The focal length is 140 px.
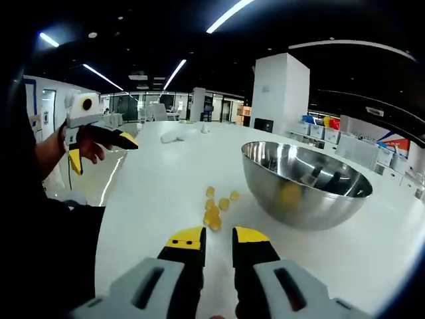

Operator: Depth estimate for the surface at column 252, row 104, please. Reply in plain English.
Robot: The camera is separated from the surface at column 252, row 104 by 3353 mm.
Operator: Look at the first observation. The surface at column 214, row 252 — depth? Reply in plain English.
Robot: The z-distance from the camera to the surface at column 214, row 252 is 124 mm.
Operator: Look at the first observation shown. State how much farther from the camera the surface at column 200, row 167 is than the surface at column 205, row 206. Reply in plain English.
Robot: From the camera, the surface at column 200, row 167 is more distant than the surface at column 205, row 206 by 145 mm.
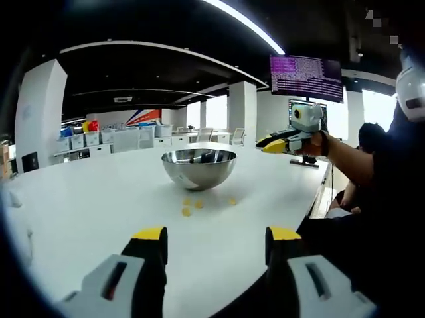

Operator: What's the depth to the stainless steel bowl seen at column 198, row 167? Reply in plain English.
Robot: The camera's distance to the stainless steel bowl seen at column 198, row 167 comes out to 286 mm.
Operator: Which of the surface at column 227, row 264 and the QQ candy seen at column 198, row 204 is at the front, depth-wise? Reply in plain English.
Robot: Depth-wise, of the surface at column 227, row 264 and the QQ candy seen at column 198, row 204, the nearer is the surface at column 227, row 264.
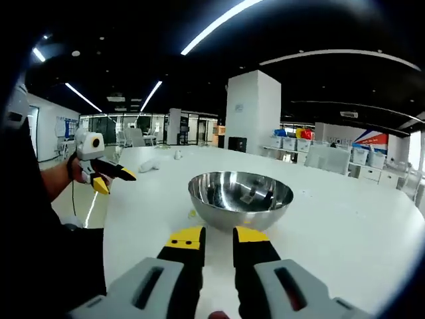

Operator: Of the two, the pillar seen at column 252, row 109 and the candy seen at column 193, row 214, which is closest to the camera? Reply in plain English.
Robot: Between the pillar seen at column 252, row 109 and the candy seen at column 193, row 214, the one more in the foreground is the candy.
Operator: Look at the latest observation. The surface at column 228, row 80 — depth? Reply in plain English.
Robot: From the lens, the surface at column 228, row 80 is about 3792 mm away.
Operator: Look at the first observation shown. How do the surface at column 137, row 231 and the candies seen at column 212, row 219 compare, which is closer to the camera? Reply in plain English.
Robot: Depth-wise, of the surface at column 137, row 231 and the candies seen at column 212, row 219, the nearer is the surface at column 137, row 231.
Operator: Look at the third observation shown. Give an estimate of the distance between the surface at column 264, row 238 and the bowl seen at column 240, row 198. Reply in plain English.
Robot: The actual distance between the surface at column 264, row 238 and the bowl seen at column 240, row 198 is close to 223 mm.
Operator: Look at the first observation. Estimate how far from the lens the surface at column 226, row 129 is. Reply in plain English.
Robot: The camera's distance to the surface at column 226, row 129 comes out to 1161 mm.
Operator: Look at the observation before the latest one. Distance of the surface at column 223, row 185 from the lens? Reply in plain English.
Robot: The camera sees the surface at column 223, row 185 at a depth of 405 mm.
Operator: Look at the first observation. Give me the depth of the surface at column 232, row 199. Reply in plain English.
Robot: The surface at column 232, row 199 is at a depth of 223 mm.
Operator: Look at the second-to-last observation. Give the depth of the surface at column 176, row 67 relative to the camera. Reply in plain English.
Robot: Looking through the camera, the surface at column 176, row 67 is about 3157 mm away.
